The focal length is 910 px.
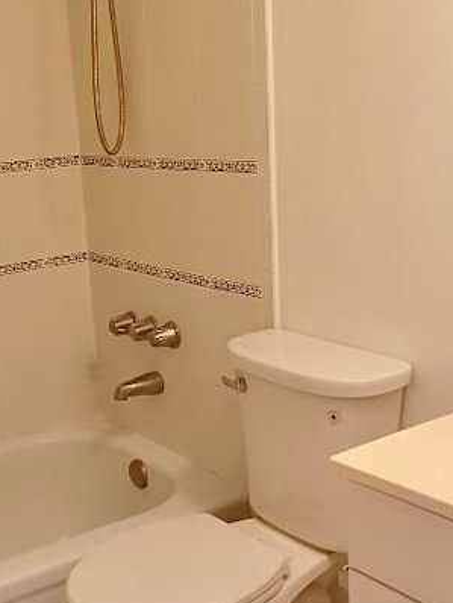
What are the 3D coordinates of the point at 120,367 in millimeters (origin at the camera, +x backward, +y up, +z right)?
(-2616, -191, -307)

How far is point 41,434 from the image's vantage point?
261 centimetres

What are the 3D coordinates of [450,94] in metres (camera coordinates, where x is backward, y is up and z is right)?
(-1.58, 0.34, 0.37)

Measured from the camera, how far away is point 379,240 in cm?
175

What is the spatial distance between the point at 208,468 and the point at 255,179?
0.75 metres

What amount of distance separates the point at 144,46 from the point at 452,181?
0.97 metres

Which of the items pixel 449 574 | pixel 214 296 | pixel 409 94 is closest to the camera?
pixel 449 574

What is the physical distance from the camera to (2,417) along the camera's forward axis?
2.55m

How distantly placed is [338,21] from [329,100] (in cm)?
14

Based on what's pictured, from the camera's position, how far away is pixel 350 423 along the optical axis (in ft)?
5.55

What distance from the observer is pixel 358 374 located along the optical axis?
1675 millimetres

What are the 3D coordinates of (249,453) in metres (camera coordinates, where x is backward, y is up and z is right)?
(-1.90, -0.32, 0.05)

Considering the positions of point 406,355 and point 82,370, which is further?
point 82,370

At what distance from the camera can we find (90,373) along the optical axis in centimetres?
273

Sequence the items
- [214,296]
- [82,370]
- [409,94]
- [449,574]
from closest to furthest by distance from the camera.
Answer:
1. [449,574]
2. [409,94]
3. [214,296]
4. [82,370]

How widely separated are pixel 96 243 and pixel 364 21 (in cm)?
115

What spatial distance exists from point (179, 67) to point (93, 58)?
23cm

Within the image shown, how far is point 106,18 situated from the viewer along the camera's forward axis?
2.36m

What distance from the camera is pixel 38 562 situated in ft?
6.15

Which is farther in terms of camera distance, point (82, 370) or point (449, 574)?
point (82, 370)

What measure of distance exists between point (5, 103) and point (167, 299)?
2.28 feet

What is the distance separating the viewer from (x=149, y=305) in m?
2.42
